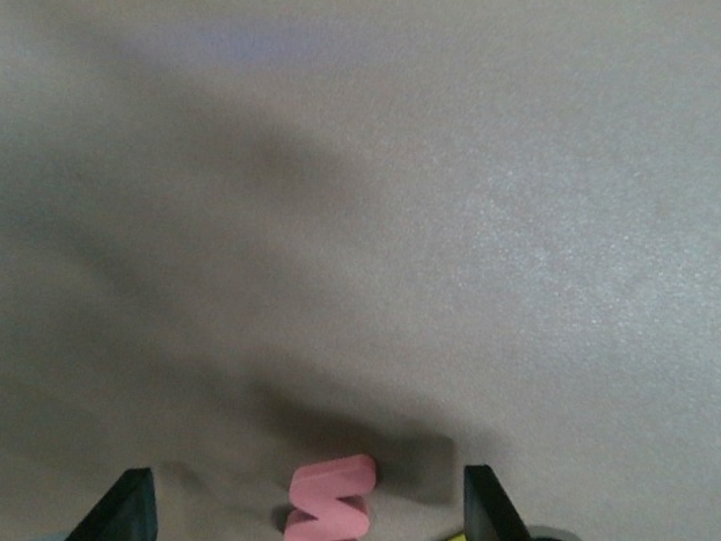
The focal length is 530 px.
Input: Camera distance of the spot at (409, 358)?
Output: 15.1 centimetres
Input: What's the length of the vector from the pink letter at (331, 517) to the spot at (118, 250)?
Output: 9.8 centimetres
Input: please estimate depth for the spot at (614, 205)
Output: 14.6 centimetres
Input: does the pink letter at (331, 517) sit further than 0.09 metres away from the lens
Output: yep
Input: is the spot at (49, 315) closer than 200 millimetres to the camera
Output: yep
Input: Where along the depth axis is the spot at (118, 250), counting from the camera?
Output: 14.9 centimetres
